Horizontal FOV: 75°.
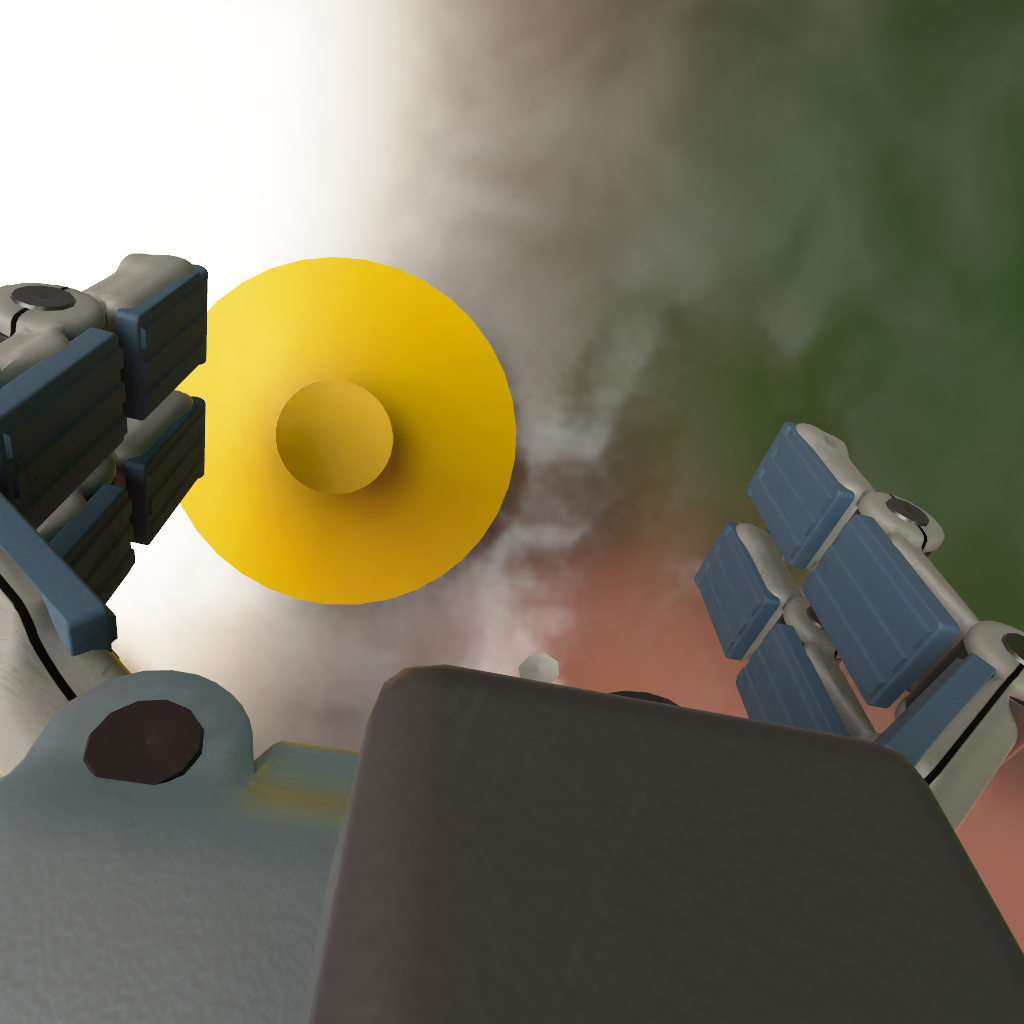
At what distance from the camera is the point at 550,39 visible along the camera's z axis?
19.6cm

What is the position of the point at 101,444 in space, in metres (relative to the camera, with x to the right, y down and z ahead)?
(-0.061, -0.010, 0.099)

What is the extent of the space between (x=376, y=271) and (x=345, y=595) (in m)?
0.09

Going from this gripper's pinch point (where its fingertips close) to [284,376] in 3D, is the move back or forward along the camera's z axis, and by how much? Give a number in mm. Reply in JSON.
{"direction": "forward", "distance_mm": 25}

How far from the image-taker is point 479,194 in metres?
0.20

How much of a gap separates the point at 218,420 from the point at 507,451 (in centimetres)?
7.9

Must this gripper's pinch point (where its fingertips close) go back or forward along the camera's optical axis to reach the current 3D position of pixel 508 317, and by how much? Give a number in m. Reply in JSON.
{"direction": "forward", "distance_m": 0.055}

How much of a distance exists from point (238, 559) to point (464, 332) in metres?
0.09

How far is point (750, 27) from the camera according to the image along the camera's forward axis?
0.20 meters

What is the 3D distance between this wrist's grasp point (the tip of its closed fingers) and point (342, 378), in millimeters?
50

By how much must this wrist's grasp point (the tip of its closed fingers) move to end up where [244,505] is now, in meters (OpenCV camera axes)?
(-0.067, 0.013, 0.033)

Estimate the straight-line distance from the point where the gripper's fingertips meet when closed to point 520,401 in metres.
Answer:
0.06

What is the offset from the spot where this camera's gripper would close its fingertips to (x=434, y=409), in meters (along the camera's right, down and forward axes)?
(-0.016, -0.013, 0.034)

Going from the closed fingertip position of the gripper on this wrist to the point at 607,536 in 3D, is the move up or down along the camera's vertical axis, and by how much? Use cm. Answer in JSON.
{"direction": "down", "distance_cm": 2.3}

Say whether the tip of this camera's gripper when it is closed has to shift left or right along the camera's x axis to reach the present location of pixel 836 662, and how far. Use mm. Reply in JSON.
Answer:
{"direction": "right", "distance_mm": 68}

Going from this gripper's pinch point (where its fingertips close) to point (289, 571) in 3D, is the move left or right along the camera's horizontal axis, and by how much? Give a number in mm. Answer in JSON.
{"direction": "left", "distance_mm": 58}

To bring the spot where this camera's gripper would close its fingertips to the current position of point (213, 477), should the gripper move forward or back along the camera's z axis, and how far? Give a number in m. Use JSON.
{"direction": "forward", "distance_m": 0.032}

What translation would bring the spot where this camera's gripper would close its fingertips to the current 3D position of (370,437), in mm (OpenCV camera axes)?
(-30, -4, 17)

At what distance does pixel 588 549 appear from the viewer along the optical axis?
0.712 ft

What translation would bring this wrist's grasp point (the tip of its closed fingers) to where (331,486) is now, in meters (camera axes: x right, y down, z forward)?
(-0.040, 0.008, 0.017)
